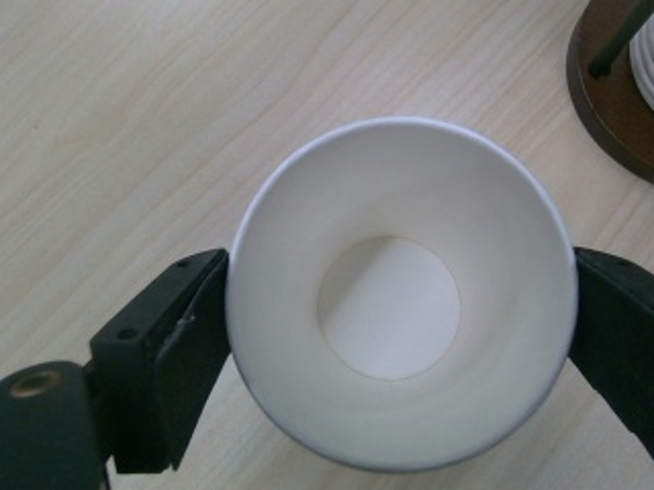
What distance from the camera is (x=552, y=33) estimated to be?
0.18 meters

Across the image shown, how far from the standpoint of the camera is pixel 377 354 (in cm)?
12.0

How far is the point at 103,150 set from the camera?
0.639 ft

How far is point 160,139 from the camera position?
0.19 metres

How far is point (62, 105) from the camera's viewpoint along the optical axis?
20.1 centimetres

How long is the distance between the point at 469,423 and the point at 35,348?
0.563 feet

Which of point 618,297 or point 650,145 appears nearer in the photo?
point 618,297

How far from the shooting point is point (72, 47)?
207mm

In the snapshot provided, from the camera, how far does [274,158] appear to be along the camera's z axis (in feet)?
0.61

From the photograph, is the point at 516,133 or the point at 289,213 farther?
the point at 516,133

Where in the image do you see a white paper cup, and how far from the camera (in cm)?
(399, 297), 12.5 cm

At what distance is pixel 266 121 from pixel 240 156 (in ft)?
0.06

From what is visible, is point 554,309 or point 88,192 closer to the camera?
point 554,309

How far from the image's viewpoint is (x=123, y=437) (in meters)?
0.07

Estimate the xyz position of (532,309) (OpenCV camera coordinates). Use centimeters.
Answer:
(4.3, 1.3, 9.0)

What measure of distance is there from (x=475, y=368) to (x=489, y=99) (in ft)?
0.42

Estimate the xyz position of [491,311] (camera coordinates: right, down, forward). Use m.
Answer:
(0.039, 0.016, 0.102)

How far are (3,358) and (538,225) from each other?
0.20 meters
